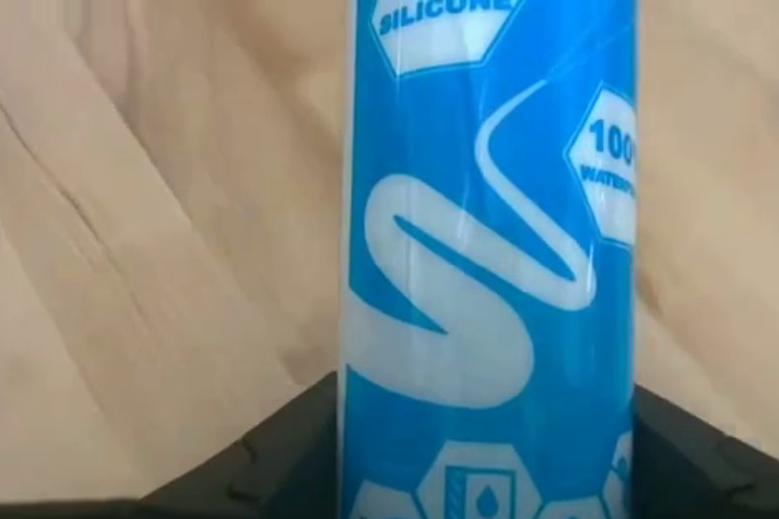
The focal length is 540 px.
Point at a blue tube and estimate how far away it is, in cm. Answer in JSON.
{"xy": [493, 148], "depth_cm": 7.1}
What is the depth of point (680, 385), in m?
0.146
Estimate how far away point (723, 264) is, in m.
0.158
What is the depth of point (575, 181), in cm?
7.2
